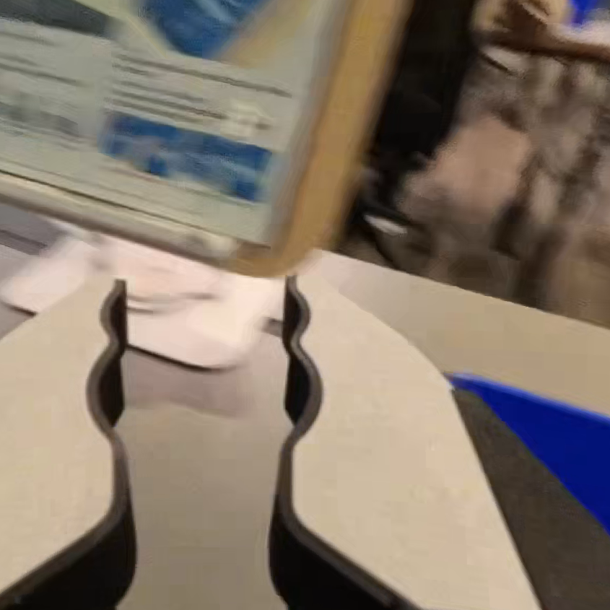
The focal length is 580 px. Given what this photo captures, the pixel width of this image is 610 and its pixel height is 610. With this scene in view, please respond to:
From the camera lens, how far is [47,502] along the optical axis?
6.8 centimetres

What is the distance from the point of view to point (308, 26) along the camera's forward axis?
1.241 ft

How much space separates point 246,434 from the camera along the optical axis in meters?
0.418

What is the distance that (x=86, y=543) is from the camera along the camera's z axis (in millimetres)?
64

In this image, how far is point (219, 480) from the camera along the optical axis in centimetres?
37.8

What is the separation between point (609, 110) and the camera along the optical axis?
166.3 centimetres

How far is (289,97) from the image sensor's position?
0.381m

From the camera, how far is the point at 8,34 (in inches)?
15.96
